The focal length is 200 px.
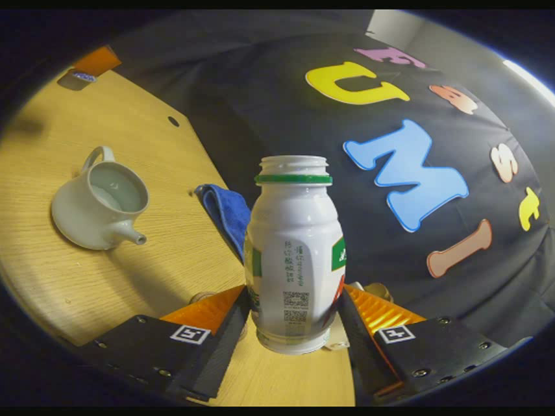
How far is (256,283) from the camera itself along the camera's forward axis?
0.106 metres

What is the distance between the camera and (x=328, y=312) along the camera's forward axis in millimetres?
106

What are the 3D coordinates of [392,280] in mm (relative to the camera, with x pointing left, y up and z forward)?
(-362, -248, 495)

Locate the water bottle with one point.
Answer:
(294, 246)

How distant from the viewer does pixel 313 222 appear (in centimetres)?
9.6

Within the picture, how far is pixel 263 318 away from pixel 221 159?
56.3cm

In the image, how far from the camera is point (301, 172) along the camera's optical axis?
97 millimetres

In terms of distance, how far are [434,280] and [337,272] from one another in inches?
26.35

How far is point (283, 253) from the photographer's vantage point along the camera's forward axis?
95 millimetres

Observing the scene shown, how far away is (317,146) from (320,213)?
46.8 cm

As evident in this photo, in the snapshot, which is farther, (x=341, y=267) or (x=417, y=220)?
(x=417, y=220)

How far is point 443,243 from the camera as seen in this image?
18.04 inches

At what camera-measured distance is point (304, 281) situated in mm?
95

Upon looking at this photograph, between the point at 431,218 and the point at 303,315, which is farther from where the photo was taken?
the point at 431,218

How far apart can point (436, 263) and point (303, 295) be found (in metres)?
0.654

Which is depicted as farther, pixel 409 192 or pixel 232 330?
pixel 409 192

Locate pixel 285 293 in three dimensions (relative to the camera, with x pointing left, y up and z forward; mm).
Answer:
(-5, -52, 98)

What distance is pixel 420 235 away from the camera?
47.5 cm
